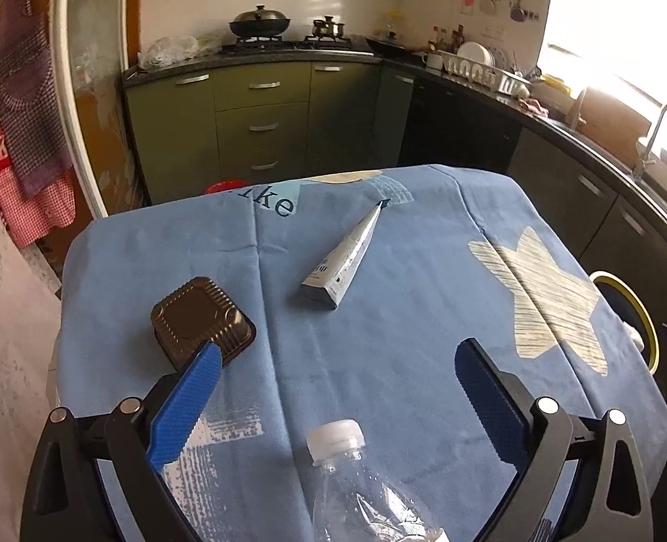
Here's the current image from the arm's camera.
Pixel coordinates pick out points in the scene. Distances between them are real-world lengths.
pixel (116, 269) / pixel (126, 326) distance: 67 millimeters.
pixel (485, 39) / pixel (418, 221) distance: 1653 millimeters.
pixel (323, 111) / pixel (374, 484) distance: 1536 millimeters.
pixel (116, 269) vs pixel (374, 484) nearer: Pixel (374, 484).
